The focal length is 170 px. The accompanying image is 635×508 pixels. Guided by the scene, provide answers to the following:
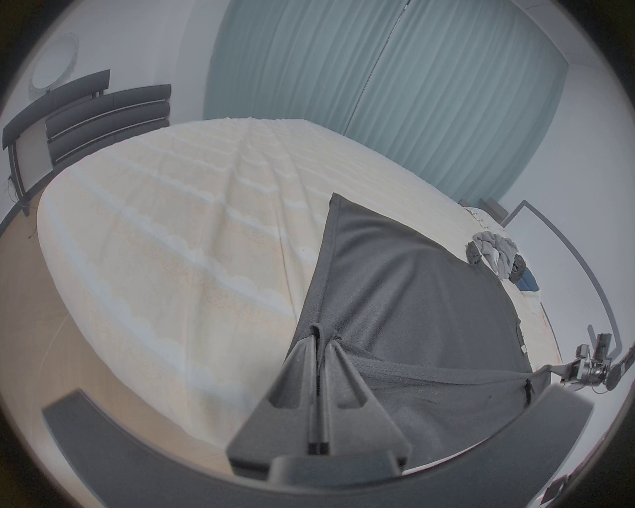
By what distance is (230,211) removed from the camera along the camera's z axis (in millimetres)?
188

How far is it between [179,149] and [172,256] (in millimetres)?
280

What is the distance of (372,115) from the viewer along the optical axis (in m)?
1.166

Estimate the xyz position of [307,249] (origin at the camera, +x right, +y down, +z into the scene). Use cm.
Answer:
(-1.0, -0.5, 19.5)

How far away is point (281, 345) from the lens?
4.68 inches

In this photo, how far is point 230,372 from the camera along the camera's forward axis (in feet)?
0.307

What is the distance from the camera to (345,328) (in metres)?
0.138

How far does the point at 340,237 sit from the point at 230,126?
0.538 meters

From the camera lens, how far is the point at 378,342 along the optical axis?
5.49 inches

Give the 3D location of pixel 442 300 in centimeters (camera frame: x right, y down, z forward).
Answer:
(18.6, 6.8, 21.5)

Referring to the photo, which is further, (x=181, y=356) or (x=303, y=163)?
(x=303, y=163)

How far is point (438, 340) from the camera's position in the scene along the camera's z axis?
0.163 meters

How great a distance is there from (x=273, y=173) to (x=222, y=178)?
0.297 ft

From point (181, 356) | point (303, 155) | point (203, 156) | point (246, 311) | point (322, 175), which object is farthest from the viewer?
point (303, 155)

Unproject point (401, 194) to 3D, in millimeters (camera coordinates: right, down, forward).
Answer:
(275, -193, 506)

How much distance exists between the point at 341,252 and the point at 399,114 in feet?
5.261

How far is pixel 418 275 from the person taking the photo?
0.230m

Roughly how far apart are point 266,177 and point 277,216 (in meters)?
0.107

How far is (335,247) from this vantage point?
0.682ft

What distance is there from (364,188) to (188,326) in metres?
0.427

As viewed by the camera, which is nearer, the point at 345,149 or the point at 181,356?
the point at 181,356

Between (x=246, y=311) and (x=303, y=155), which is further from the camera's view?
(x=303, y=155)

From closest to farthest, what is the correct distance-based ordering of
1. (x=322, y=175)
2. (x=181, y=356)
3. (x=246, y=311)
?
(x=181, y=356) < (x=246, y=311) < (x=322, y=175)
